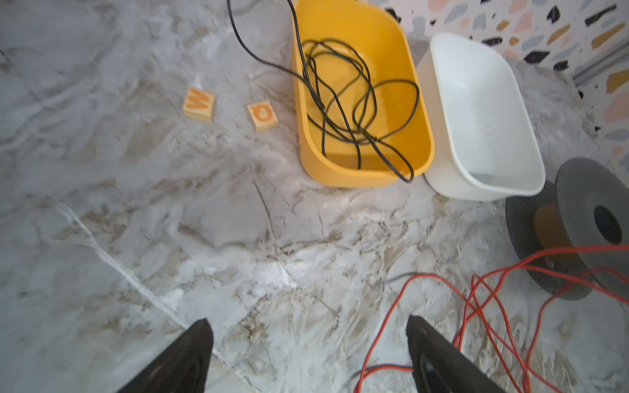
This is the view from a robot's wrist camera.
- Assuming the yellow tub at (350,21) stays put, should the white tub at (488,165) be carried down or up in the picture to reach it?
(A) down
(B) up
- (B) up
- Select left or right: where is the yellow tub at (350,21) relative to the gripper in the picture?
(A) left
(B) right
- (B) right
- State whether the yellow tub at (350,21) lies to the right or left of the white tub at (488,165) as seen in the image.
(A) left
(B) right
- (A) left
